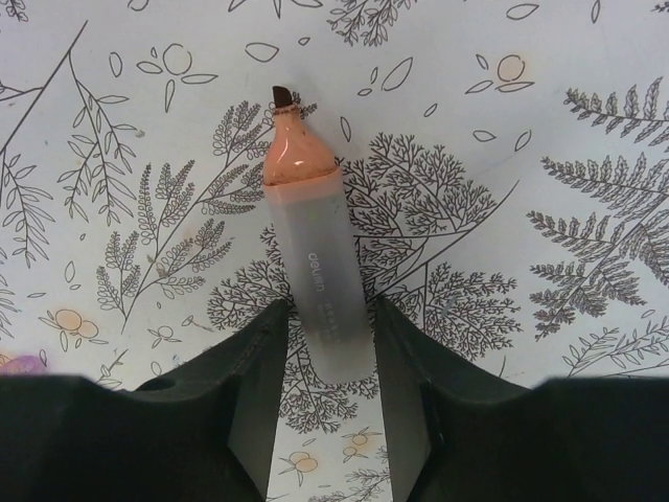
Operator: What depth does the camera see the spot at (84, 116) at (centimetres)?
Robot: 12.2 centimetres.
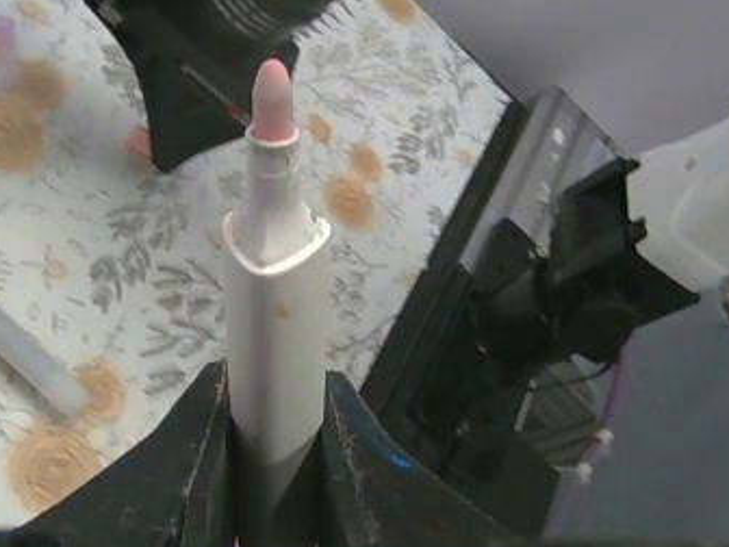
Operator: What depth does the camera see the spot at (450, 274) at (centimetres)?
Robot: 57.3 centimetres.
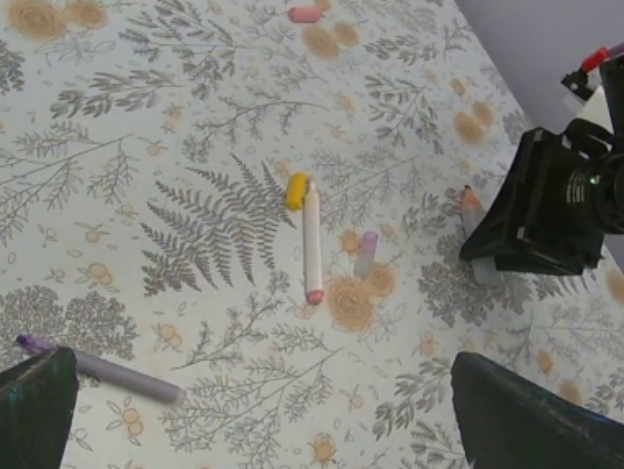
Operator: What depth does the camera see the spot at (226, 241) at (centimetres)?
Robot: 46.8 centimetres.
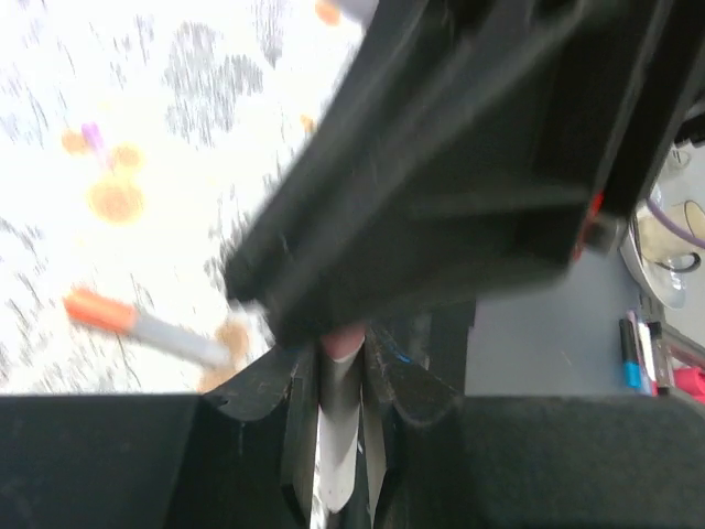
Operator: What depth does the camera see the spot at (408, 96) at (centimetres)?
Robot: 9.7 centimetres.
